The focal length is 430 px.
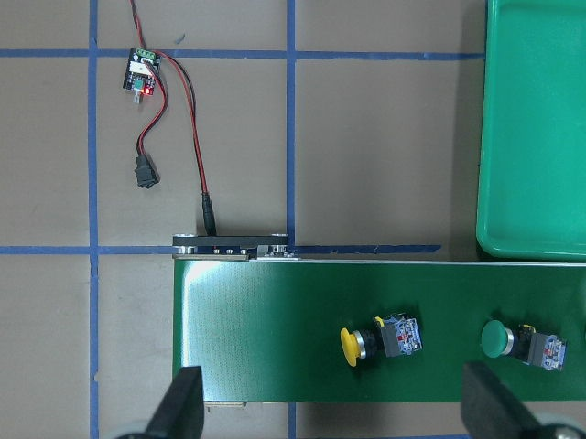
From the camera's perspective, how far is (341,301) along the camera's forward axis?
1.402ft

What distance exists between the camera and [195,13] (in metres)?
0.48

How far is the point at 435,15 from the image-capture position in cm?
48.9

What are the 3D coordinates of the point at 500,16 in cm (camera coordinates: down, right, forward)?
(-23.5, 23.0, 49.1)

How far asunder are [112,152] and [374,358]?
36.9 cm

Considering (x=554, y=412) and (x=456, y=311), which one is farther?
(x=554, y=412)

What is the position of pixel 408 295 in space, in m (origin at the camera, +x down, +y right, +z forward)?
(0.076, 0.109, 0.429)

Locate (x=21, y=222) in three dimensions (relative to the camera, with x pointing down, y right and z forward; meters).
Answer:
(0.003, -0.326, 0.499)

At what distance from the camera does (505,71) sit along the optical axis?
0.50m

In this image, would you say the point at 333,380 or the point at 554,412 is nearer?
the point at 333,380

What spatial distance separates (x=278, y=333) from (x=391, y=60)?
329mm

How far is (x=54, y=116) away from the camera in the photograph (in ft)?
1.60

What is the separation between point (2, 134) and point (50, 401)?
0.32 meters

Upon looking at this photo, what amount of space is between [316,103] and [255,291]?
8.92 inches

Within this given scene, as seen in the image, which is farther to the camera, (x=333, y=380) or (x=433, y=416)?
(x=433, y=416)

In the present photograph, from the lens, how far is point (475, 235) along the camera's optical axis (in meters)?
0.51

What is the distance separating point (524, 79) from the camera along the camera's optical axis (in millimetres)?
501

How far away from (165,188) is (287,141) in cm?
15.3

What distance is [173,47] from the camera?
485 millimetres

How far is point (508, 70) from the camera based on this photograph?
1.637 ft

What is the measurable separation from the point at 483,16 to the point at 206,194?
381 millimetres
